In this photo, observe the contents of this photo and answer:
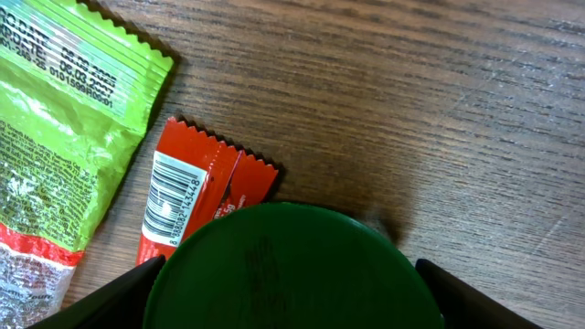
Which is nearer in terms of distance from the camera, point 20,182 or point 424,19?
point 424,19

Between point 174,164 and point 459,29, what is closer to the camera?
point 459,29

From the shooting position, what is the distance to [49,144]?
85 millimetres

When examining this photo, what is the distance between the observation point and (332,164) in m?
0.09

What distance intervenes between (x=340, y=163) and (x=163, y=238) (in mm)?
63

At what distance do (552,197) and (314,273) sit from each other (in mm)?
74

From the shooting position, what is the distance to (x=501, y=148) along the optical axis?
0.260 feet

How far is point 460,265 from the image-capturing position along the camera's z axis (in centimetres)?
10.4

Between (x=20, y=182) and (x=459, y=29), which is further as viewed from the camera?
(x=20, y=182)

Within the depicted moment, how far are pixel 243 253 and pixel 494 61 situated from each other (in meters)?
0.08

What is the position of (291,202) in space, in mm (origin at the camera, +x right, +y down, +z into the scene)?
(0, 13, 96)

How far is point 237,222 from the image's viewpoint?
8.3cm

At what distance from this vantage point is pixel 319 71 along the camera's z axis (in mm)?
73

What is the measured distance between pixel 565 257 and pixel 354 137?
3.32 inches

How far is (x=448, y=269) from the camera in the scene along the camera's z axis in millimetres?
106

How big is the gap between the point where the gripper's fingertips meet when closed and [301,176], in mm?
31

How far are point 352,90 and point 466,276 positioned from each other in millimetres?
83

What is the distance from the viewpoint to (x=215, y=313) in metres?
0.07

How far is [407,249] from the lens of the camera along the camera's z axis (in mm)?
102

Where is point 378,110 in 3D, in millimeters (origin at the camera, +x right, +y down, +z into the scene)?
(23, -14, 77)

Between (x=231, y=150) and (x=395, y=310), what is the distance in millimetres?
59

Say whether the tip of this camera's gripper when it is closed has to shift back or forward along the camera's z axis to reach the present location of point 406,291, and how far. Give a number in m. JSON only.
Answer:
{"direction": "back", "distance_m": 0.021}

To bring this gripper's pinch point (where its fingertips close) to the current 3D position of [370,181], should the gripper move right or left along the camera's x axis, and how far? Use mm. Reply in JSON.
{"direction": "right", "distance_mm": 24}

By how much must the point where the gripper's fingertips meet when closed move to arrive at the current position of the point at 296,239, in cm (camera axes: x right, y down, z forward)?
(0.2, -1.4, -1.4)

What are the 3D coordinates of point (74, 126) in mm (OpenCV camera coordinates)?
(-60, -10, 82)
